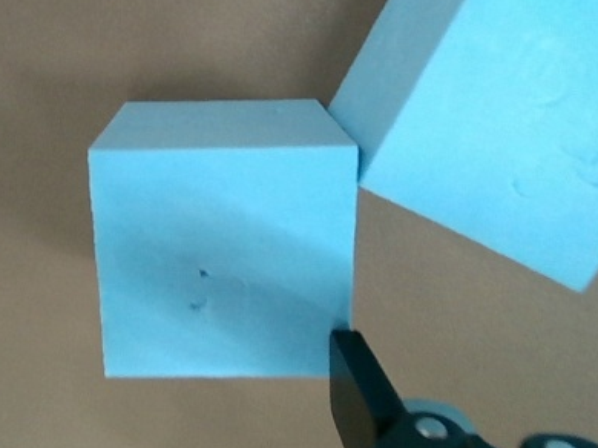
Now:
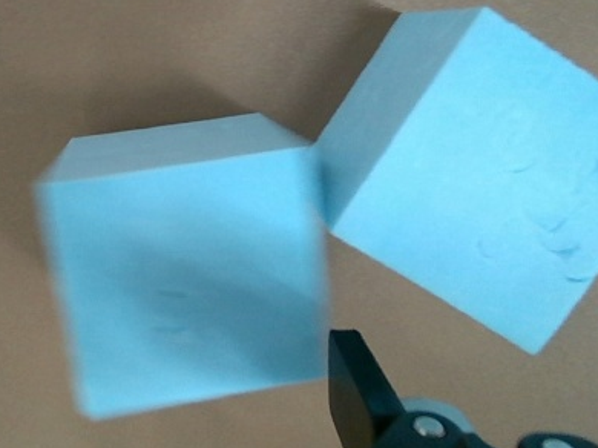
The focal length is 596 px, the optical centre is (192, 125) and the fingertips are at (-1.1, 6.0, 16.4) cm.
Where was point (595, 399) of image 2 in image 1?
out of view
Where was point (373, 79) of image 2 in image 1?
[389, 24]
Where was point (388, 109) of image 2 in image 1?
[412, 50]
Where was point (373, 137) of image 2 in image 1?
[395, 84]
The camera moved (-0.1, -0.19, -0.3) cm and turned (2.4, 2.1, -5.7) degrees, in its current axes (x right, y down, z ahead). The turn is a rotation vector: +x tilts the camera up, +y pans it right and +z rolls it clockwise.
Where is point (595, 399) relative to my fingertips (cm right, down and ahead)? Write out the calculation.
In image 1: out of view, so can't triangulate
Estimated depth: about 20.4 cm
Right of the camera: about 14.0 cm
Down from the camera: about 9.5 cm
Offset = (right, down, depth) - fingertips = (14.0, 9.5, 20.4) - (-1.1, 6.0, 16.4) = (15.1, 3.5, 4.0) cm
Between the fingers? no
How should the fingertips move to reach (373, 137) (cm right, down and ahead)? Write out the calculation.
In image 1: (395, 84)
Lens distortion: small
Without the rotation = (395, 84) rotated by (-2.4, -2.1, 5.7) degrees = (372, 128)
Parallax in y = 128 - 137 = -9 px, too small to triangulate
Estimated depth: about 14.6 cm
Right of the camera = (x - centre x) * depth / focal length = (373 - 192) * 14.6 / 596 = 4.4 cm
Down from the camera = (y - centre y) * depth / focal length = (137 - 125) * 14.6 / 596 = 0.3 cm
Offset = (right, down, depth) - fingertips = (4.4, 0.3, 14.6) - (-1.1, 6.0, 16.4) = (5.5, -5.7, -1.8) cm
Between the fingers? no
